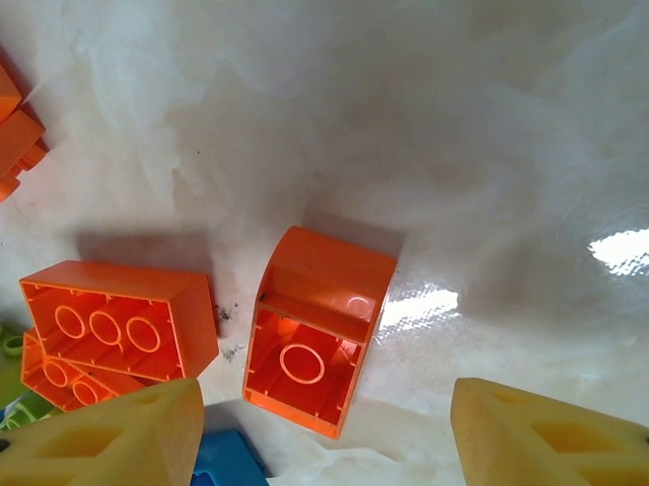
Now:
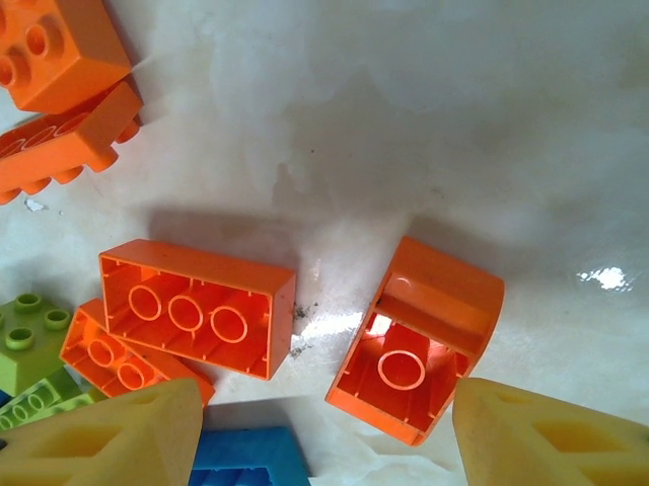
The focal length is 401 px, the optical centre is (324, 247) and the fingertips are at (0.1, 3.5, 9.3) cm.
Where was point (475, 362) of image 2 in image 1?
[365, 350]
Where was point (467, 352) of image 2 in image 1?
[356, 341]
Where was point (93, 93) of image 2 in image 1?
out of view
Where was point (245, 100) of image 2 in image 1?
[129, 111]
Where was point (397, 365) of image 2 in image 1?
[297, 359]
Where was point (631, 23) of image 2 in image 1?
out of view
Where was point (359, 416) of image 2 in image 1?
[279, 414]
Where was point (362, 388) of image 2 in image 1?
[273, 385]
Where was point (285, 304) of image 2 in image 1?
[196, 308]
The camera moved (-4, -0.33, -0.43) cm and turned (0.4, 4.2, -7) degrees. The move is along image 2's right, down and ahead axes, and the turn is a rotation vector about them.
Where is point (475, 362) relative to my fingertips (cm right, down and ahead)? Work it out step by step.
In image 1: (365, 350)
Lens distortion: small
Corrected for the turn = (365, 350) rotated by (-0.4, -4.2, 7) degrees = (323, 355)
Parallax in x = 323 − 475 = -152 px
Pixels from centre = 323 − 324 = -1 px
Depth = (focal length × move right − pixels from centre × move ahead) ÷ parallax = (401 × (-4) − (-1) × (-0.43)) ÷ (-152) = (-1604 − 0.43) ÷ (-152) = -1604.43 ÷ (-152) = 10.6 cm
Right of the camera = (x − centre x) × depth ÷ focal length = (475 − 324) × 10.6 ÷ 401 = 4.0 cm
Down from the camera = (y − centre y) × depth ÷ focal length = (362 − 247) × 10.6 ÷ 401 = 3.0 cm
From the fingertips = (right, down, depth) − fingertips = (4.0, 3.0, 10.6) − (0.1, 3.5, 9.3) = (3.9, -0.5, 1.3) cm
Between the fingers? maybe
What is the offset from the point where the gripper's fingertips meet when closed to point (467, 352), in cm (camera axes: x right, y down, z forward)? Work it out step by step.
In image 1: (356, 341)
Lens distortion: small
Corrected for the turn = (356, 341) rotated by (-0.4, -4.2, 7) degrees = (315, 345)
Parallax in x = 315 − 467 = -152 px
Pixels from centre = 315 − 324 = -9 px
Depth = (focal length × move right − pixels from centre × move ahead) ÷ parallax = (401 × (-4) − (-9) × (-0.43)) ÷ (-152) = (-1604 − 3.87) ÷ (-152) = -1607.87 ÷ (-152) = 10.6 cm
Right of the camera = (x − centre x) × depth ÷ focal length = (467 − 324) × 10.6 ÷ 401 = 3.8 cm
Down from the camera = (y − centre y) × depth ÷ focal length = (352 − 247) × 10.6 ÷ 401 = 2.8 cm
From the fingertips = (right, down, depth) − fingertips = (3.8, 2.8, 10.6) − (0.1, 3.5, 9.3) = (3.7, -0.7, 1.3) cm
Between the fingers? maybe
